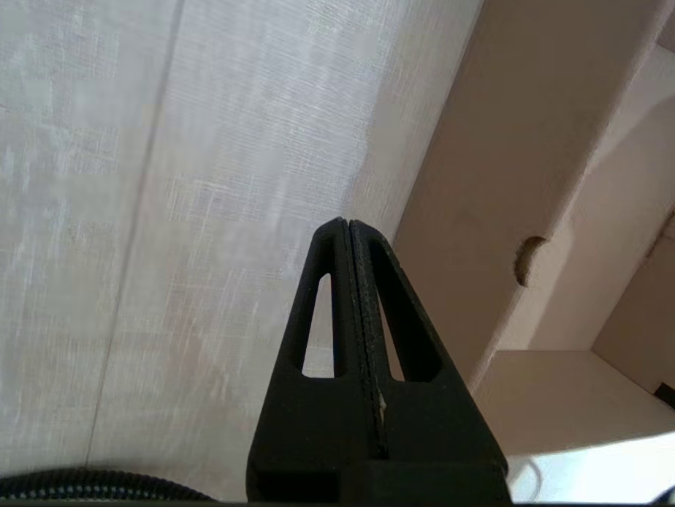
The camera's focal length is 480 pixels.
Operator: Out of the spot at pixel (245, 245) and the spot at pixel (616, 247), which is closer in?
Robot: The spot at pixel (245, 245)
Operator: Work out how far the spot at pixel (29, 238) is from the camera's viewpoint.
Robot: Roughly 26.1 cm
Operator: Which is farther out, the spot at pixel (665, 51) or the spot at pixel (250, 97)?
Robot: The spot at pixel (665, 51)
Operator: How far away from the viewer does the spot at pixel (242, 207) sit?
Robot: Roughly 31.2 cm
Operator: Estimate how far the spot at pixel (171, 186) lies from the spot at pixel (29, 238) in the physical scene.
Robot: Roughly 8.6 cm
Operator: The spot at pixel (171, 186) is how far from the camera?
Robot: Roughly 28.5 cm
